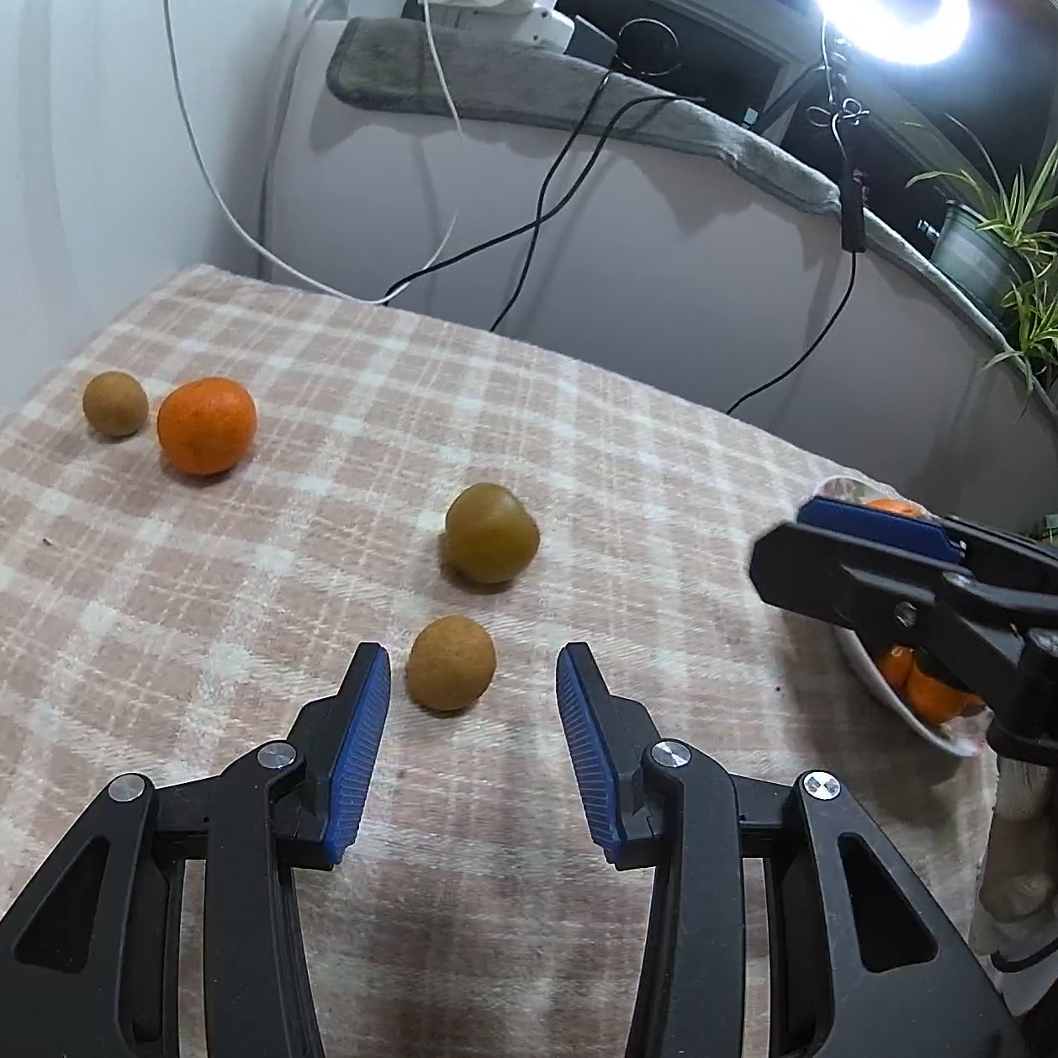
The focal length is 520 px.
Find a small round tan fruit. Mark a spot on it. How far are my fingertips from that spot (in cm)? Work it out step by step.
Where the fingertips would meet: at (473, 658), depth ≈ 13.1 cm
Small round tan fruit: at (452, 661), depth ≈ 13.6 cm
Ahead = object depth - fingertip depth = 13.6 - 13.1 = 0.5 cm
Right of the fingertips ≈ -0.6 cm
Down from the fingertips ≈ 0.2 cm
Straight-line distance = sqrt(ahead^2 + right^2 + down^2) = sqrt(0.5^2 + (-0.6)^2 + 0.2^2) = 0.8 cm
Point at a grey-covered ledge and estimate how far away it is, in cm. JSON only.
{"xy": [514, 99], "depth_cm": 29.1}
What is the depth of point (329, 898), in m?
0.10
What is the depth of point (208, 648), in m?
0.14
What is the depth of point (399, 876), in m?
0.11
